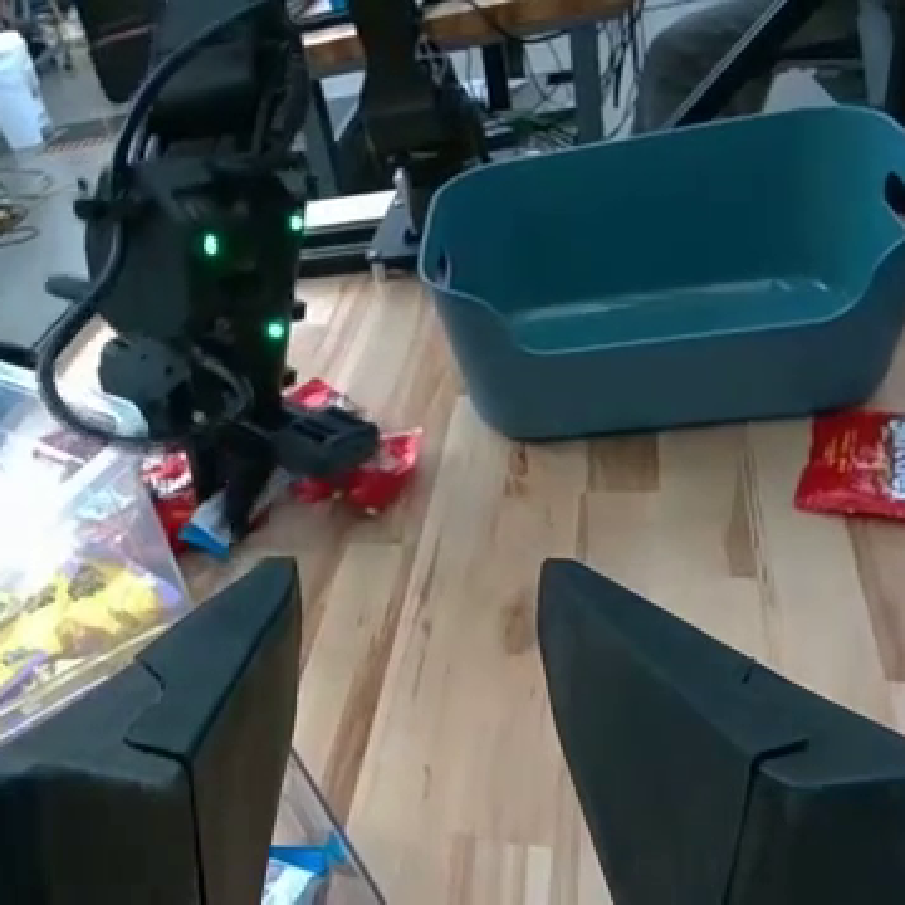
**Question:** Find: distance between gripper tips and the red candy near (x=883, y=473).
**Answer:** 0.407 m.

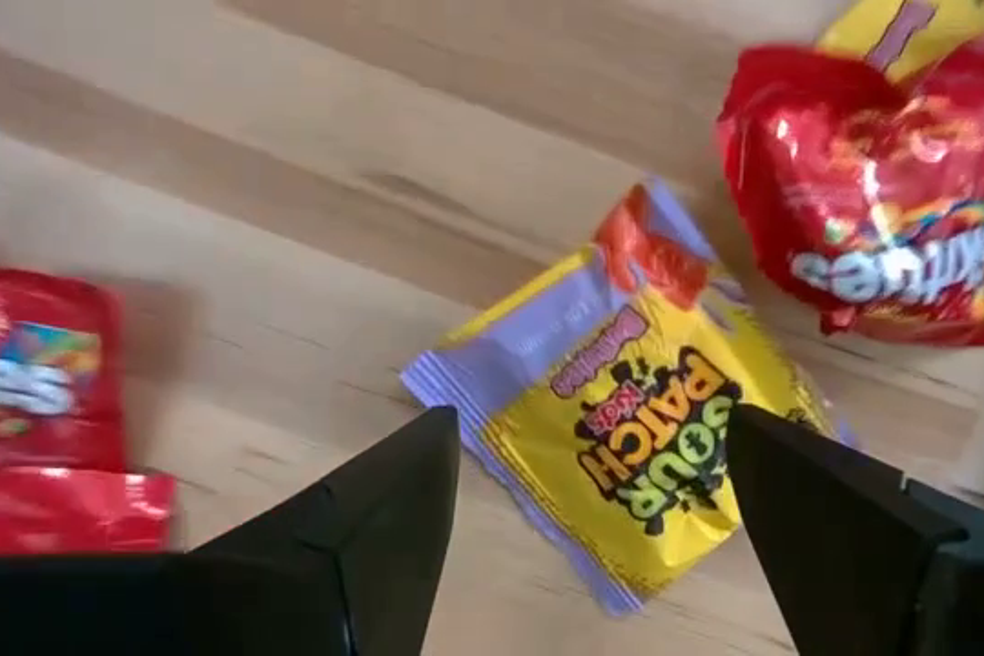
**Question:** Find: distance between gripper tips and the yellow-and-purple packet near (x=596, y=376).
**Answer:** 0.026 m.

